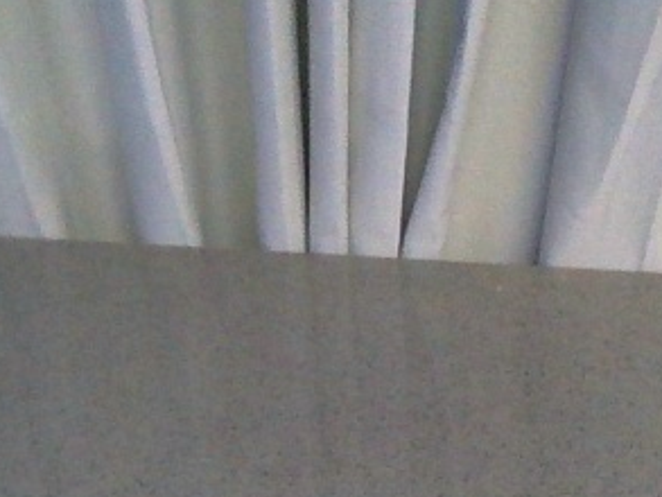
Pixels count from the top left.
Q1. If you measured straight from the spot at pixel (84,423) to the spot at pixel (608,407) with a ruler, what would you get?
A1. About 30.4 centimeters.

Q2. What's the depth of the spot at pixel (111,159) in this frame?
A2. About 73.8 centimeters.

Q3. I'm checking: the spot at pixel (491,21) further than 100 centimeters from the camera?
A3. No.

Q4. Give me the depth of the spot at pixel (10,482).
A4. About 47.1 centimeters.

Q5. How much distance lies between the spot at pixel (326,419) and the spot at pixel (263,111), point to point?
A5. About 24.8 centimeters.

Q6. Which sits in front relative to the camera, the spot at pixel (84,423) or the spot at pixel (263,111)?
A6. The spot at pixel (84,423).

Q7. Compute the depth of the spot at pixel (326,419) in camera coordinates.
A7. About 51.1 centimeters.

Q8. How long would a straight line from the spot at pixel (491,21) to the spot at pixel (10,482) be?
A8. About 40.9 centimeters.

